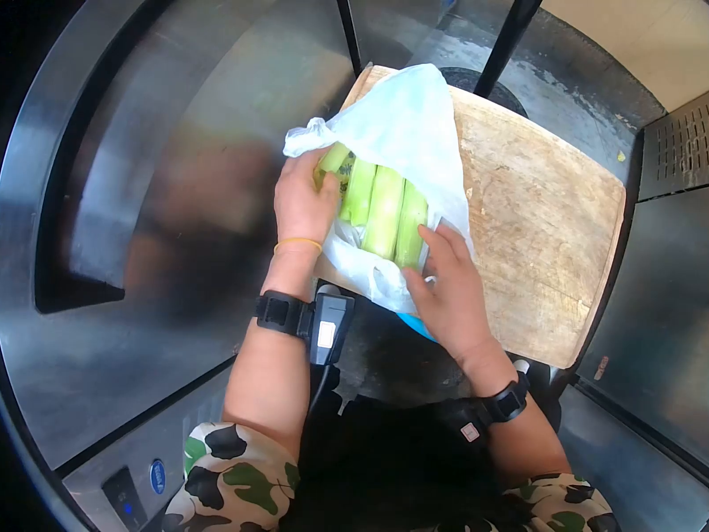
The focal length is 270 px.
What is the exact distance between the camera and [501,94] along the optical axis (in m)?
0.613

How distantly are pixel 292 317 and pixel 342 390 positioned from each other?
0.576m

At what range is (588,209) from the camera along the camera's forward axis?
29.5 cm

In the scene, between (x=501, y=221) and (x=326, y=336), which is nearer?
(x=326, y=336)

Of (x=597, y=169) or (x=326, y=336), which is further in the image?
(x=597, y=169)

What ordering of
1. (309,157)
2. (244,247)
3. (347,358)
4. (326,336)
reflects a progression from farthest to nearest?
(347,358) > (244,247) > (309,157) > (326,336)

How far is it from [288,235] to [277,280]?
4.9cm

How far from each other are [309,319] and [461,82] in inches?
31.15

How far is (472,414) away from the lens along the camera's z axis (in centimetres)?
22.3

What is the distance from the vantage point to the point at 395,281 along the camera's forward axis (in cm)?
30.4

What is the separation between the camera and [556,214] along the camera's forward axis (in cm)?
30.8

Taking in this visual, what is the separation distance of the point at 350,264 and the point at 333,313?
79mm

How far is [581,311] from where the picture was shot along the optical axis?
12.01 inches

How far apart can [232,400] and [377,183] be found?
0.924 ft

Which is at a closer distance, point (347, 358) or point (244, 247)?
point (244, 247)

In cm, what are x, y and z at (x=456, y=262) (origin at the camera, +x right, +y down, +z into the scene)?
(9.8, -0.3, 25.0)

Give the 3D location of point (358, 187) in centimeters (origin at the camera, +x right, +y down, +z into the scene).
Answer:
(0.4, -9.5, 32.4)

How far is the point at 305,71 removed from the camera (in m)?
0.337

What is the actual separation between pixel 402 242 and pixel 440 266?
0.252 feet

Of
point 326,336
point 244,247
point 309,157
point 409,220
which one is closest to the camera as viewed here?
point 326,336

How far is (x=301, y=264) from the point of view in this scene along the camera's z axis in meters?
0.259

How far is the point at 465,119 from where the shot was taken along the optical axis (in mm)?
325

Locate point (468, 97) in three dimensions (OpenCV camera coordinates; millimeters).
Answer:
(159, -253, 322)
